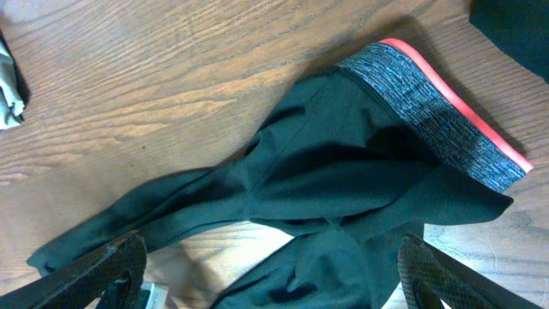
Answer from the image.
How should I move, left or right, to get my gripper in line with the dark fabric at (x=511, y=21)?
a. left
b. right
b
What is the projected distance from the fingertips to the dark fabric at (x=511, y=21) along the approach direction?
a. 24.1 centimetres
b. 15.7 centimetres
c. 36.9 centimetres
b
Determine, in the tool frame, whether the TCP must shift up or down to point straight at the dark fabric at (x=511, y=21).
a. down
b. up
b
